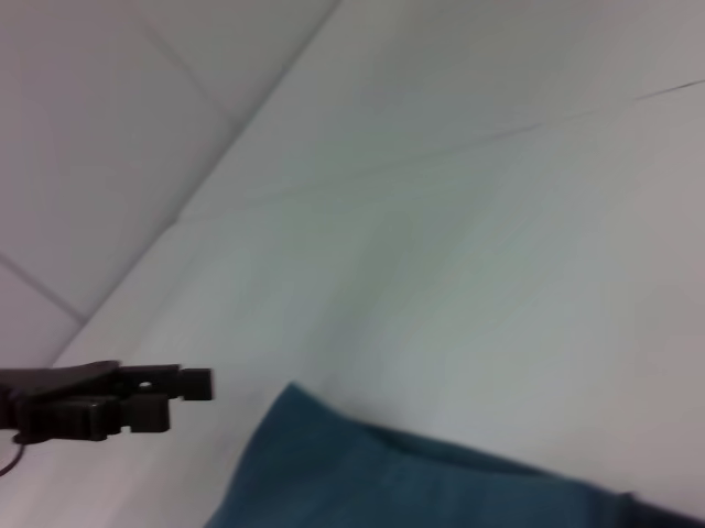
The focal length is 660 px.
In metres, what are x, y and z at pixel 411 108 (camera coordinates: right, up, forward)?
(0.052, 0.159, 0.665)

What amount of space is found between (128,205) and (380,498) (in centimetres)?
71.7

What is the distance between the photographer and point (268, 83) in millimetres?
1099

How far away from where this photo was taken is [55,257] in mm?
859

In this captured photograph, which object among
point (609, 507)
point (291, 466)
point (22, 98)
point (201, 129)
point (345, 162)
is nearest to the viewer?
point (609, 507)

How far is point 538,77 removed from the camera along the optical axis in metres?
0.537

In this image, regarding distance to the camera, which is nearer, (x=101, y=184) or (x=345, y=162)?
(x=345, y=162)

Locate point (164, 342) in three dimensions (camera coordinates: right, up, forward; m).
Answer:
(-0.191, -0.074, 0.660)

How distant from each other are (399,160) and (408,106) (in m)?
0.103

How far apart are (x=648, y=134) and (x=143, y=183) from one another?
0.723m

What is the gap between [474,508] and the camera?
282 mm

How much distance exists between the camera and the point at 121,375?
39.1 cm

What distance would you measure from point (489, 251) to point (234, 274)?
12.72 inches

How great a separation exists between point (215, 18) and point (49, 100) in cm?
29.7

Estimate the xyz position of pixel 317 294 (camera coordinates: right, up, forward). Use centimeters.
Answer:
(-3.2, -2.1, 52.2)

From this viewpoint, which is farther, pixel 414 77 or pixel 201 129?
pixel 201 129

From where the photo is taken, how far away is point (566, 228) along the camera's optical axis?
386 millimetres

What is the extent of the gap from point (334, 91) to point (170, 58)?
0.891 ft

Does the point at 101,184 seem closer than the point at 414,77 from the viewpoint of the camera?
No

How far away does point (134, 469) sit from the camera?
0.519 metres

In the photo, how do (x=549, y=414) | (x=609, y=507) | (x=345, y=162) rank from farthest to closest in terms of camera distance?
(x=345, y=162)
(x=549, y=414)
(x=609, y=507)

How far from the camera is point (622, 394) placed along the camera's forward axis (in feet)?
0.941

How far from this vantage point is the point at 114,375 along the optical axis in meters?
0.389
